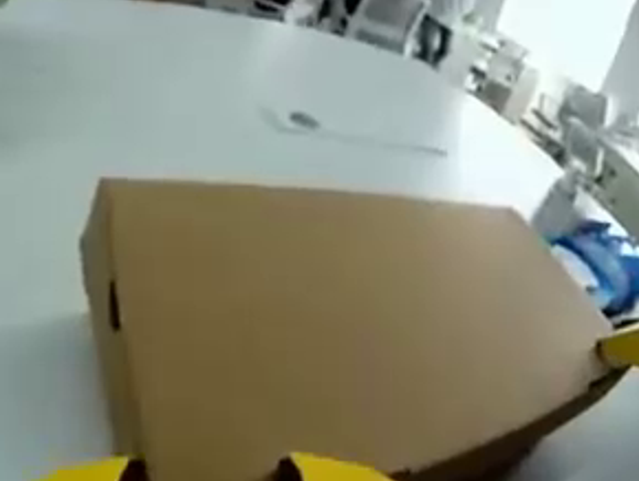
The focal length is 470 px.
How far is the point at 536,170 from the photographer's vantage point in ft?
2.743

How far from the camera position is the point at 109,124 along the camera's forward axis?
40.9 cm

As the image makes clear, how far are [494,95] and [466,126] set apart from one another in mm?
4145

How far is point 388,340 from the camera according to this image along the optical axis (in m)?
0.173

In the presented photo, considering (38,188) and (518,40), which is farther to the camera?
(518,40)

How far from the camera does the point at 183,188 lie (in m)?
0.189

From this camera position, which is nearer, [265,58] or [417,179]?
[417,179]

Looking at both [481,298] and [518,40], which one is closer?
[481,298]

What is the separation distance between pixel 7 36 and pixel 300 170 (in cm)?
49.0

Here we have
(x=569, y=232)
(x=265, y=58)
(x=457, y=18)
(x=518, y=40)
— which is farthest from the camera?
(x=518, y=40)

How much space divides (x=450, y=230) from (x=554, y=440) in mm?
197

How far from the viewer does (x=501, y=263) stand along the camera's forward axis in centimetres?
25.4

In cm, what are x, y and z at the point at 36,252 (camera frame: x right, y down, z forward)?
(-17.9, 0.7, 25.8)

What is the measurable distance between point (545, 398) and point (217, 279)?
0.155m

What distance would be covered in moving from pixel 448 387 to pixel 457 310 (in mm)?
45

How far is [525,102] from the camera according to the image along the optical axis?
4.480 metres

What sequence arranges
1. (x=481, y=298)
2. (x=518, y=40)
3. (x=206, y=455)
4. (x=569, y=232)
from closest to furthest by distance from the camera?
(x=206, y=455)
(x=481, y=298)
(x=569, y=232)
(x=518, y=40)

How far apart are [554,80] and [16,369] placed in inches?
215.03

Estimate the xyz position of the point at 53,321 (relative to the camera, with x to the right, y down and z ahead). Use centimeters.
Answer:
(-14.7, 4.5, 22.7)

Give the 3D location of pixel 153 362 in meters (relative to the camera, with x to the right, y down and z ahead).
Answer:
(-0.048, 0.036, 0.128)

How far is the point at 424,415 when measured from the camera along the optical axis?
0.505 ft

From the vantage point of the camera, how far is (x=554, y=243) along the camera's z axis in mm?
499

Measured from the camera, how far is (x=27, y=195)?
0.966 feet
